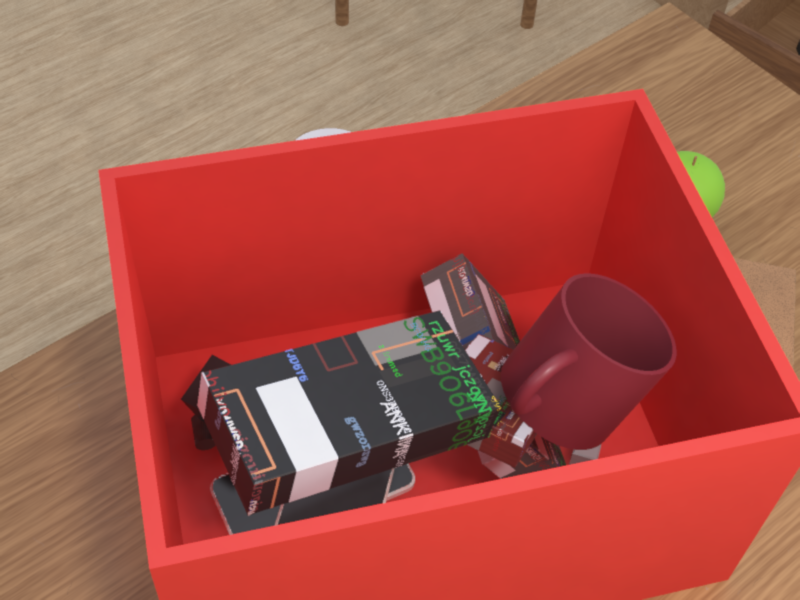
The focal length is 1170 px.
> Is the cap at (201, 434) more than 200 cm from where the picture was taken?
nope
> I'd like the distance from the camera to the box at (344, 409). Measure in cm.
72.5
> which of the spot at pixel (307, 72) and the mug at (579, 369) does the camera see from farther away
spot at pixel (307, 72)
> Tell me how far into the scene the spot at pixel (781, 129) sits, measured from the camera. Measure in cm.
116.7
